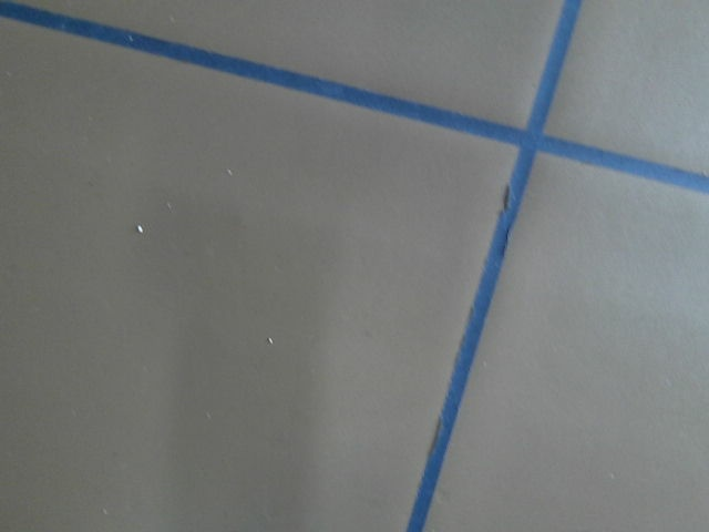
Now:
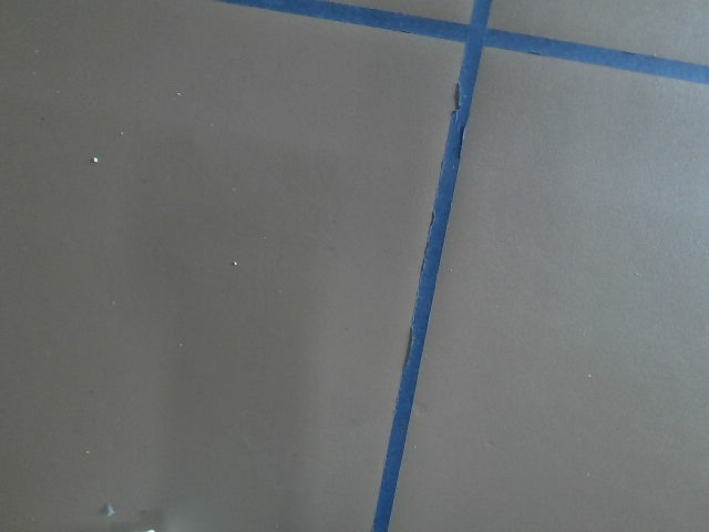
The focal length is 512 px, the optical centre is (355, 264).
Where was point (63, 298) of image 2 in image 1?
[98, 361]
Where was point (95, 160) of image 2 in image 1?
[140, 229]
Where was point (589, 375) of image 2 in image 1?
[611, 475]
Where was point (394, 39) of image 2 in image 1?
[449, 136]
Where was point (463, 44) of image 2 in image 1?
[517, 148]
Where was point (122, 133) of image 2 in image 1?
[170, 205]
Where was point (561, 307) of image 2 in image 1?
[590, 409]
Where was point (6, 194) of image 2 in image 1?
[48, 255]
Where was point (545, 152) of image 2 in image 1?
[588, 258]
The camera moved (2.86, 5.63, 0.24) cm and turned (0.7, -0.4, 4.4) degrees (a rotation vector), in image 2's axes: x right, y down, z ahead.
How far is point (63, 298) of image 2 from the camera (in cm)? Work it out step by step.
In image 1: (98, 361)
Lens distortion: small
Corrected for the turn = (98, 361) rotated by (-0.7, 0.4, -4.4) degrees = (110, 386)
Parallax in y = 386 - 298 = 88 px
Pixels from centre = 386 - 264 = 122 px
Depth = (focal length * move down - pixels from centre * move ahead) / parallax = (512 * 5.63 - 122 * 0.24) / 88 = (2882.56 - 29.28) / 88 = 2853.28 / 88 = 32.4 cm
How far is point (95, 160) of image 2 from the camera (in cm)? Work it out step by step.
In image 1: (140, 229)
Lens distortion: small
Corrected for the turn = (140, 229) rotated by (-0.7, 0.4, -4.4) degrees = (143, 252)
Parallax in y = 252 - 160 = 92 px
Pixels from centre = 252 - 264 = -12 px
Depth = (focal length * move down - pixels from centre * move ahead) / parallax = (512 * 5.63 - (-12) * 0.24) / 92 = (2882.56 - (-2.88)) / 92 = 2885.44 / 92 = 31.4 cm
